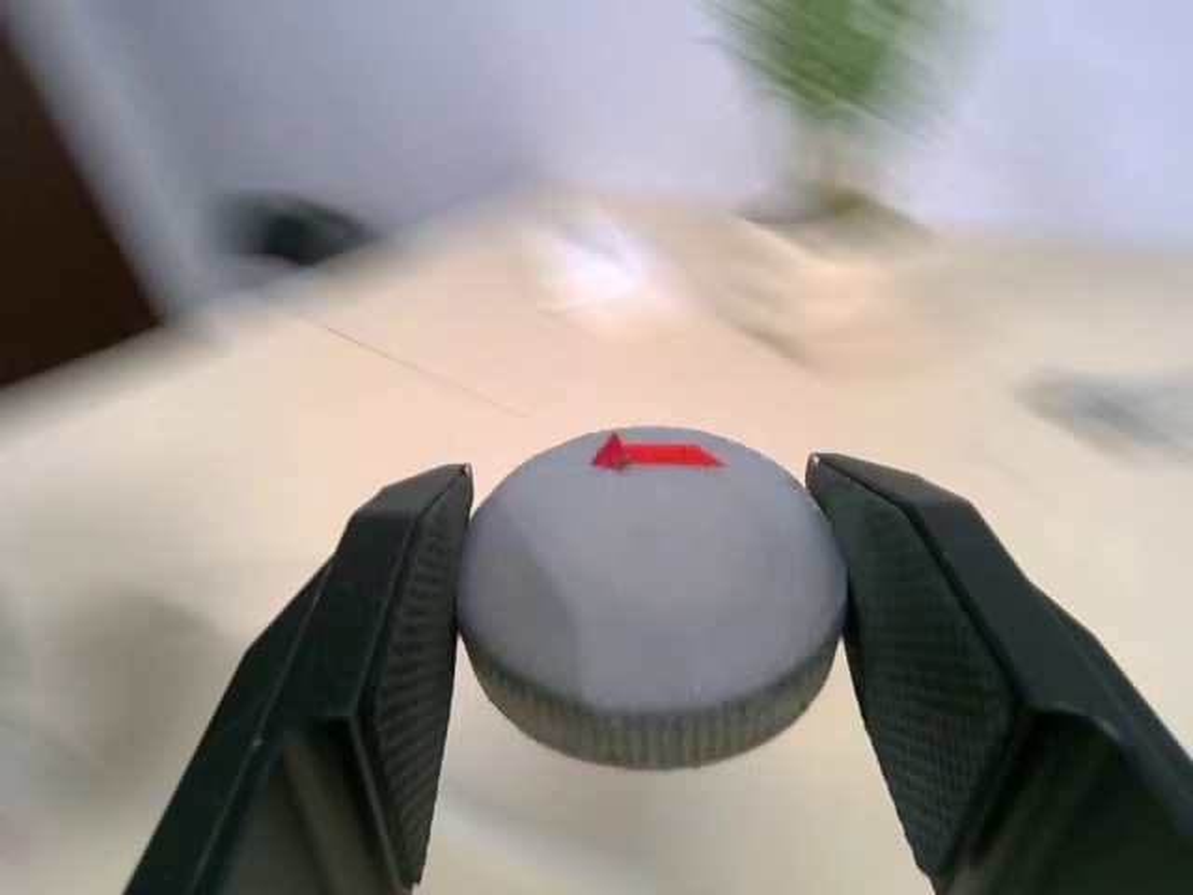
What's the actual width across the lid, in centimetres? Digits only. 4.4
